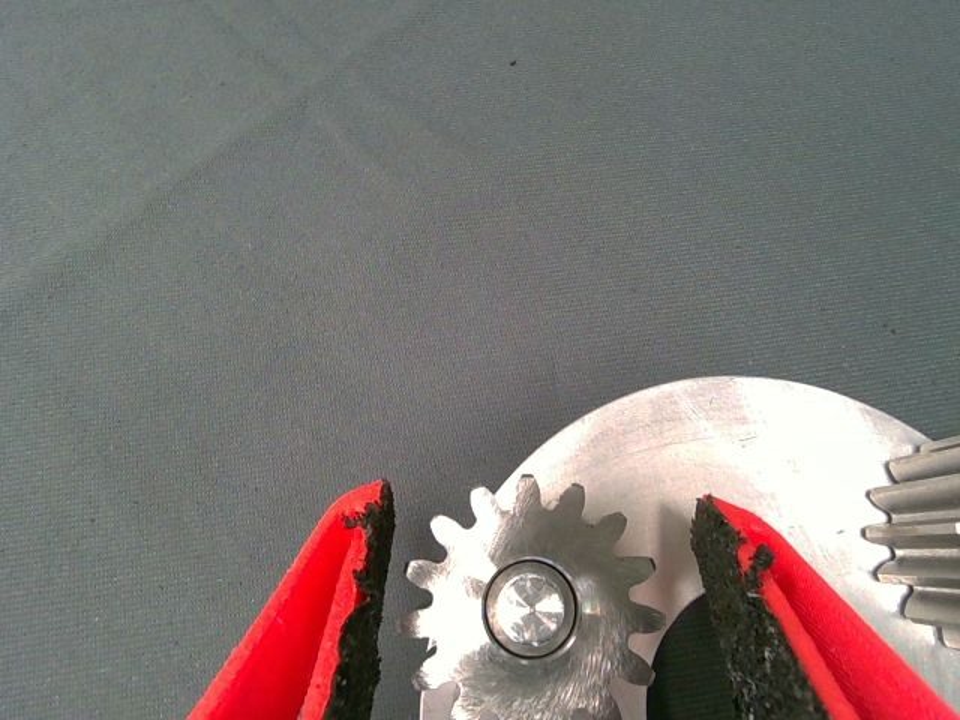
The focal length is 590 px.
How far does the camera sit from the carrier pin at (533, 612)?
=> Estimated at 83 millimeters.
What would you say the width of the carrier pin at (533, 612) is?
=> 13 millimeters or so.
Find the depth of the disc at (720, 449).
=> Close to 122 millimeters.
